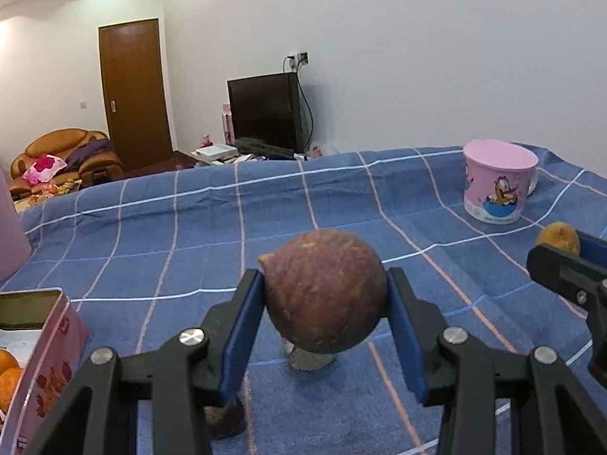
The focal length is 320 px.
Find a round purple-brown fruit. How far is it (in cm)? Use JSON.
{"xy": [325, 280], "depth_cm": 9.8}
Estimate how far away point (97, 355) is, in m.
0.060
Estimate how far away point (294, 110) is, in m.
1.612
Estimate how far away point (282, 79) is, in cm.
159.1
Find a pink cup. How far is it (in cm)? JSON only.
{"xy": [500, 168], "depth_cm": 32.1}
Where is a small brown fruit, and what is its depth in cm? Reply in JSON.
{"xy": [559, 235], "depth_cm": 11.6}
